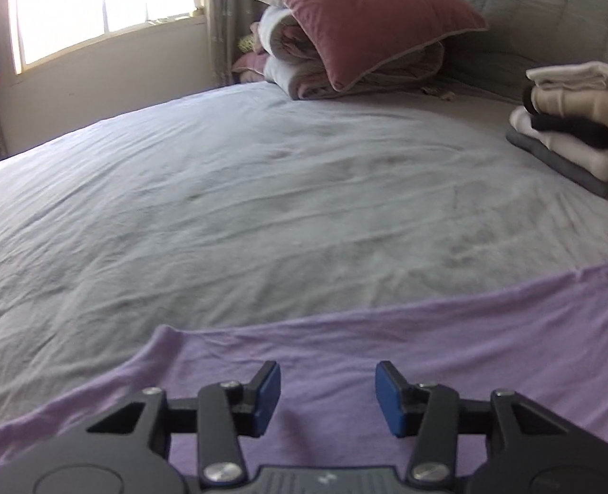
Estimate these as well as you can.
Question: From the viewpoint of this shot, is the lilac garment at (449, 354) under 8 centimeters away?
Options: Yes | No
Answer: No

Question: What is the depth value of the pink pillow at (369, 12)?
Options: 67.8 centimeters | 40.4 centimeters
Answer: 67.8 centimeters

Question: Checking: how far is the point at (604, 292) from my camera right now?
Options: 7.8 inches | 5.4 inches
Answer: 7.8 inches

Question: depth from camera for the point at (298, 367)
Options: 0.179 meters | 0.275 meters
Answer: 0.179 meters

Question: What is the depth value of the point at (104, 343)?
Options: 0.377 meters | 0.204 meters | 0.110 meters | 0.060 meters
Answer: 0.204 meters

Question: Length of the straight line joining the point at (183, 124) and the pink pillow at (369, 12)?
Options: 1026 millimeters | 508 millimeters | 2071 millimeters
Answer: 508 millimeters

